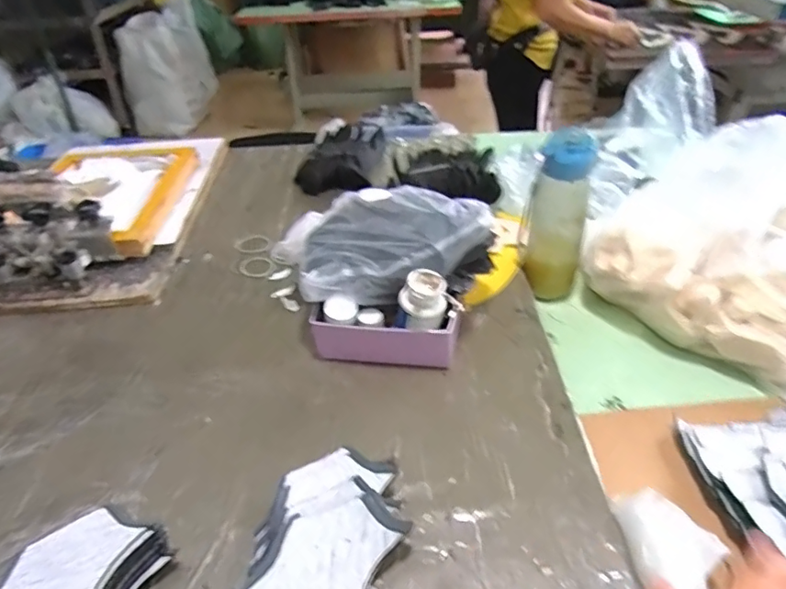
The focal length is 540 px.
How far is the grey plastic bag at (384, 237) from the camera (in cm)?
65.2
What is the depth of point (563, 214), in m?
0.711
